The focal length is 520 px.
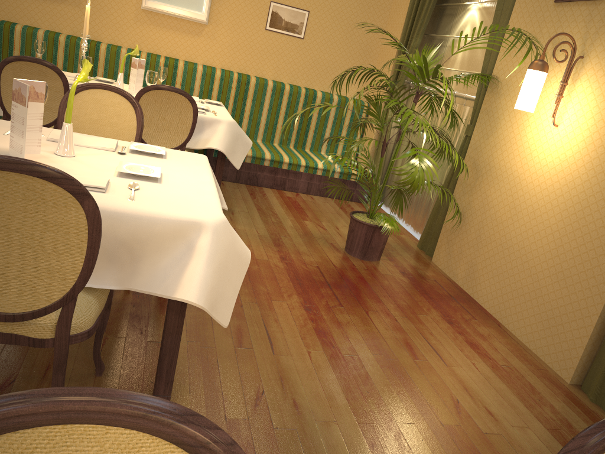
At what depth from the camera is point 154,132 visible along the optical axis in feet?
12.0

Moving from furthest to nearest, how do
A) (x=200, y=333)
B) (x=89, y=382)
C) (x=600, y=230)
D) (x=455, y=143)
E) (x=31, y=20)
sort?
(x=31, y=20) > (x=455, y=143) > (x=600, y=230) > (x=200, y=333) > (x=89, y=382)

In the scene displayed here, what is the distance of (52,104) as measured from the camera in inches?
137

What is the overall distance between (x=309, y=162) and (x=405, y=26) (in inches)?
66.6

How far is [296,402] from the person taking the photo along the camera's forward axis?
7.08 feet

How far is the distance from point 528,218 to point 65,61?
176 inches

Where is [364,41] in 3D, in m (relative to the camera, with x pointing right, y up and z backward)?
(0.70, 2.10, -5.92)

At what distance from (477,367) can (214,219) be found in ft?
5.84

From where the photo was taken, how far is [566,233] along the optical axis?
3.00 m

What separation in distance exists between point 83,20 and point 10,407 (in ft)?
18.2

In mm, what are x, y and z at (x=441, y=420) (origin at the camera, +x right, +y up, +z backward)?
(601, -836, -2265)

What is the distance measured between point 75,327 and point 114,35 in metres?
4.58

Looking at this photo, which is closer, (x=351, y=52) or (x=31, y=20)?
(x=31, y=20)

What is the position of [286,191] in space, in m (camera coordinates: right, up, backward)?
(-0.16, 0.37, -5.44)

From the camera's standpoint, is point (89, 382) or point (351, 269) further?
point (351, 269)

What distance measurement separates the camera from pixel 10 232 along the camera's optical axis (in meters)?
1.33

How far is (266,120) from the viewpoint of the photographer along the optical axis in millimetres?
5799

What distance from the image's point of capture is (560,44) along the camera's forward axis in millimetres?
2994

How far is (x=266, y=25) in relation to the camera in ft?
18.4

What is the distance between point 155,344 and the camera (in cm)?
232

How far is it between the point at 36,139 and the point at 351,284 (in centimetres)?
212

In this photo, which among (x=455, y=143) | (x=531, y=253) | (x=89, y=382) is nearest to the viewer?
(x=89, y=382)

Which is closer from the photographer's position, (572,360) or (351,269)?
(572,360)
